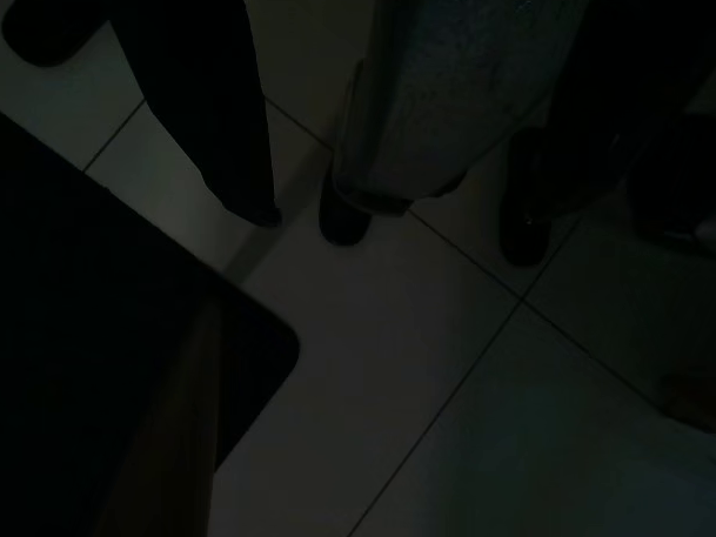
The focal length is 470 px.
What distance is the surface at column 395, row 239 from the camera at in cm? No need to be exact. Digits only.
64
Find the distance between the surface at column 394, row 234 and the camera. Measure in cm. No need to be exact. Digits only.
64
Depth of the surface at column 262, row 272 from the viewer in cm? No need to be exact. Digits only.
63
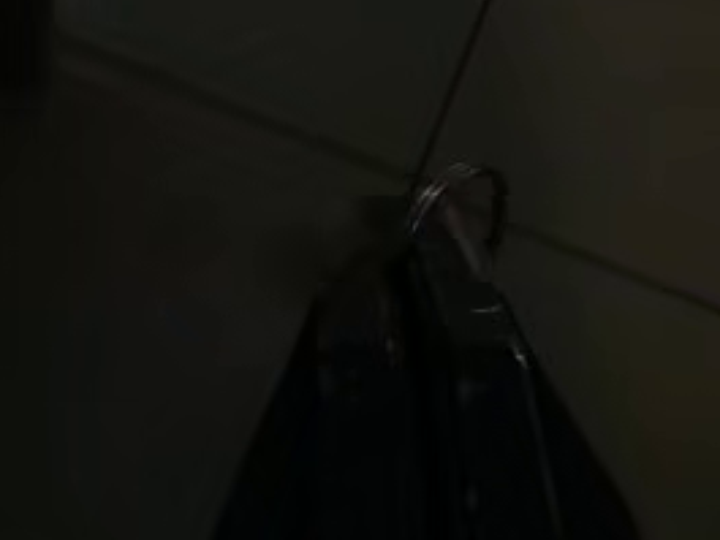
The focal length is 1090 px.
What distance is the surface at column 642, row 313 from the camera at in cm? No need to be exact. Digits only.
66
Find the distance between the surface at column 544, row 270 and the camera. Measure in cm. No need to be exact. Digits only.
65
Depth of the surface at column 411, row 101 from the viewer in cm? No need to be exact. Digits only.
66
